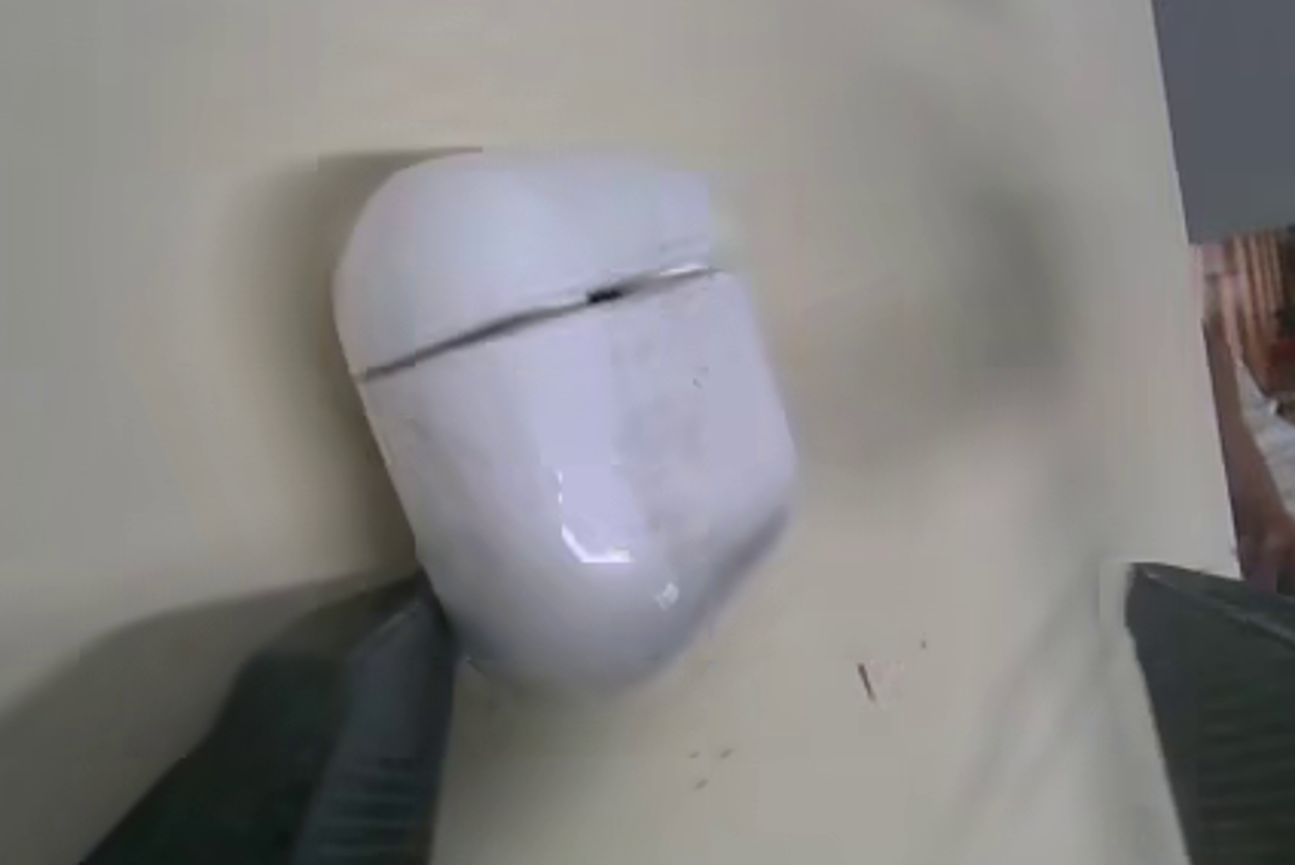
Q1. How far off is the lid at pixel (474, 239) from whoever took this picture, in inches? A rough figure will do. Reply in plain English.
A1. In camera coordinates, the lid at pixel (474, 239) has a depth of 3 in.

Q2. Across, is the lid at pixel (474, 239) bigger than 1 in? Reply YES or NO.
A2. NO

